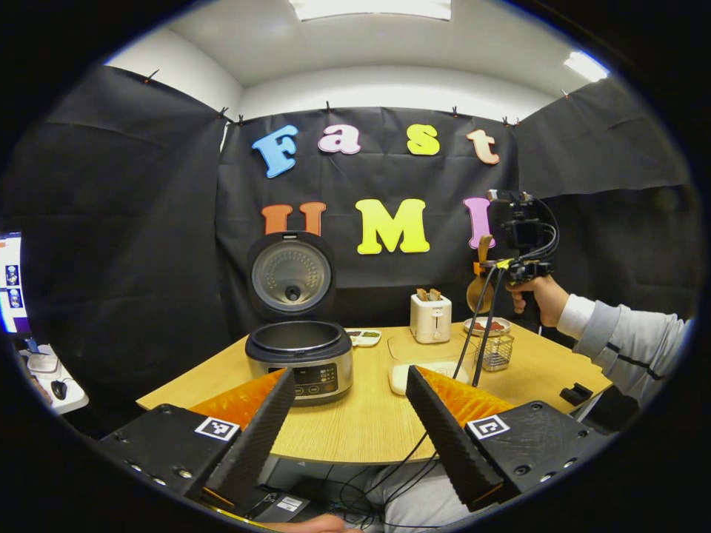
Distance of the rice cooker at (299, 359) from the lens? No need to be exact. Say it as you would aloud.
Thirty-eight centimetres.
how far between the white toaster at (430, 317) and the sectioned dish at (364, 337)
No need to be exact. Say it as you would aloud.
Twenty-five centimetres.
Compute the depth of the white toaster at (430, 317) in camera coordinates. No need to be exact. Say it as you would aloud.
Seventy-one centimetres.
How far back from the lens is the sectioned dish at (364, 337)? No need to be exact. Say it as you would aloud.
Eighty-one centimetres.
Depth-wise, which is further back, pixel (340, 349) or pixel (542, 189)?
Pixel (542, 189).
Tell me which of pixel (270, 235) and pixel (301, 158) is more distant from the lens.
Pixel (301, 158).
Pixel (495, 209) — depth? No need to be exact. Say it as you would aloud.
One hundred four centimetres.
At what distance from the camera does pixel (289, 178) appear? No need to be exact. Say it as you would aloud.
One hundred seven centimetres.
